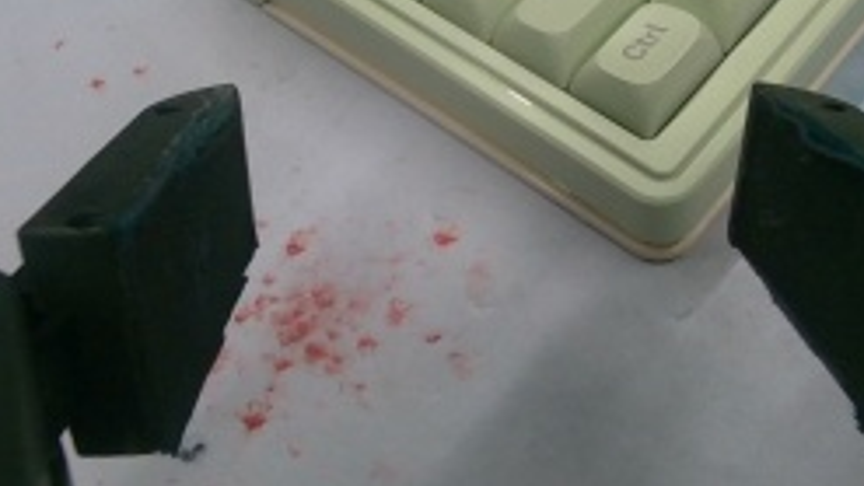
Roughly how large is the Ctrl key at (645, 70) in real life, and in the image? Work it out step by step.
Real size ≈ 2.2 cm
Edge pixels: (609, 113), (691, 18)
Apparent size = √((691 - 609)² + (113 - 18)²) = 125 px
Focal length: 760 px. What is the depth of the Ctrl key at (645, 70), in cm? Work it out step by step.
Depth = focal length × real size / apparent size = 760 × 2.2 / 125 = 13.4 cm
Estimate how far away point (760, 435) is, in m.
0.12
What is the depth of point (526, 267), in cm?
14.7
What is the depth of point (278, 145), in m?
0.18
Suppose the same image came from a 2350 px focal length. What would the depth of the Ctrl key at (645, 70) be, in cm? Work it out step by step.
Depth = focal length × real size / apparent size = 2350 × 2.2 / 125 = 41.4 cm
